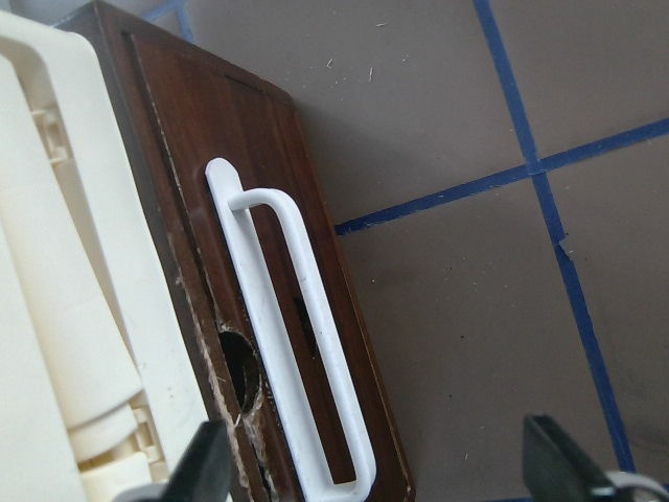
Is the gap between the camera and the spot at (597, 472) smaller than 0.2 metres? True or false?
true
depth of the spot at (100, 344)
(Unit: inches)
6.5 inches
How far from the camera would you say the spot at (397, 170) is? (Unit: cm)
37.5 centimetres
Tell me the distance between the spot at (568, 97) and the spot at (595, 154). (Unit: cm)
4.3 centimetres
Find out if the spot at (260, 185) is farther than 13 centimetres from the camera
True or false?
true
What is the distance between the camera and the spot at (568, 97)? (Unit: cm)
33.1 centimetres
